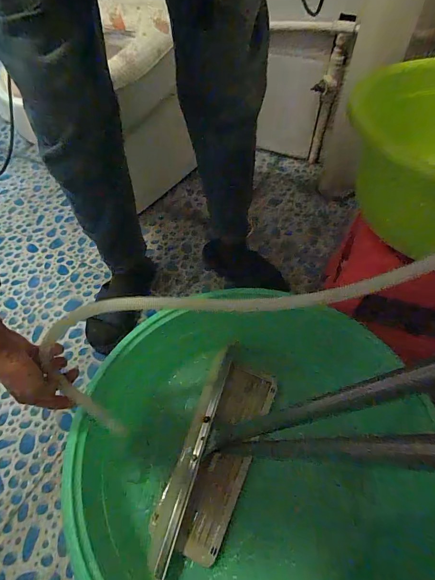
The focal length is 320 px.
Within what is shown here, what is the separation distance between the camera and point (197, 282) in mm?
860

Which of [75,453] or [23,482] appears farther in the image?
[23,482]

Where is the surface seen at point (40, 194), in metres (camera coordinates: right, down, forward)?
(-0.605, -0.325, 1.100)

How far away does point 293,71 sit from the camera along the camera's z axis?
0.997 meters

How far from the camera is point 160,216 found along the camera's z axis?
1011 millimetres

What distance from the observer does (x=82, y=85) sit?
463mm

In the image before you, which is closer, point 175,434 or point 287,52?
point 175,434

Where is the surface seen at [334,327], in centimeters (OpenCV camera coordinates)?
(21.7, 7.1, 60.7)

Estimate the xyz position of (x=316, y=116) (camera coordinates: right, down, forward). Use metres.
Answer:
(0.313, -0.548, 1.057)

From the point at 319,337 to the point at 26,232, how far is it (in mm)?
909

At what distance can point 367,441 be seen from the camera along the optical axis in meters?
0.518

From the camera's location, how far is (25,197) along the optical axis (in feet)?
3.598

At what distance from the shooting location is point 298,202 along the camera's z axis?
1.052 meters

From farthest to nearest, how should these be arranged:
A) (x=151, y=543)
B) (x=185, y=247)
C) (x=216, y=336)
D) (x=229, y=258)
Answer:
(x=185, y=247) → (x=229, y=258) → (x=216, y=336) → (x=151, y=543)

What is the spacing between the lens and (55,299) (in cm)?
83.2

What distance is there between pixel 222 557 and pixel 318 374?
340mm

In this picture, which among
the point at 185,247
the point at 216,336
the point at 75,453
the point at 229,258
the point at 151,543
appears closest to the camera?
the point at 75,453

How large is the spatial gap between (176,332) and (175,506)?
307 millimetres

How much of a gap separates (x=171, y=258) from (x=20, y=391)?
599 mm

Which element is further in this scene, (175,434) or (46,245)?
(46,245)

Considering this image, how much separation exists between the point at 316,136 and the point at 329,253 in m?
0.451

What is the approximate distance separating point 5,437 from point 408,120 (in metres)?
1.119

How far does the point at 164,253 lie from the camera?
940 millimetres
